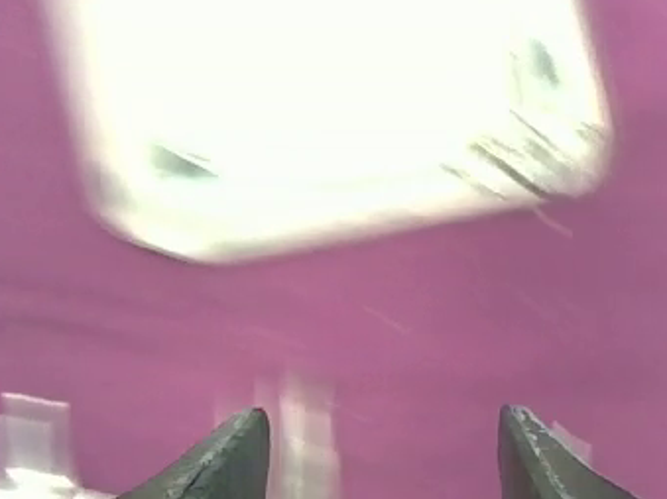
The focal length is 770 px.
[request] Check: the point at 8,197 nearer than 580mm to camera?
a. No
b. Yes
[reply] b
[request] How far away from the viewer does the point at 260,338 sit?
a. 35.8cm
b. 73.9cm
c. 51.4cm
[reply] a
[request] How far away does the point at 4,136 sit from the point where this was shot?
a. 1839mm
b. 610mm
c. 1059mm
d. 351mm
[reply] d
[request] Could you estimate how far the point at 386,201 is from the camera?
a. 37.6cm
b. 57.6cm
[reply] a
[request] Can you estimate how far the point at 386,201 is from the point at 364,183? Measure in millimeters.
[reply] 14mm.
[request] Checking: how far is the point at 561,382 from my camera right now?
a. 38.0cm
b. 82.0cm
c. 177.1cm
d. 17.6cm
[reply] a
